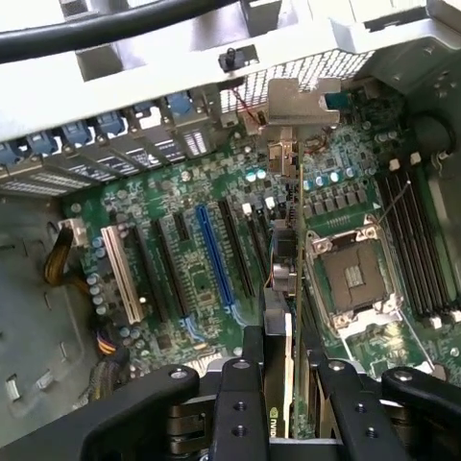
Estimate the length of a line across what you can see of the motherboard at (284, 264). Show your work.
Physical span ≈ 32.1 cm
Edges: (94, 306), (439, 231)
Apparent span = √((439 − 94)² + (306 − 231)²) = 353 px
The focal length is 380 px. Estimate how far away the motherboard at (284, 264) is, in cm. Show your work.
Depth = focal length × physical span / apparent span = 380 × 32.1 / 353 = 34.6 cm
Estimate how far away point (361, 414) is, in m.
0.082
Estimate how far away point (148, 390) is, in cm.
9.4
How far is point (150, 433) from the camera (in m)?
0.092
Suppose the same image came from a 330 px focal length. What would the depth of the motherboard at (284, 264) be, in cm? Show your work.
Depth = focal length × physical span / apparent span = 330 × 32.1 / 353 = 30.0 cm
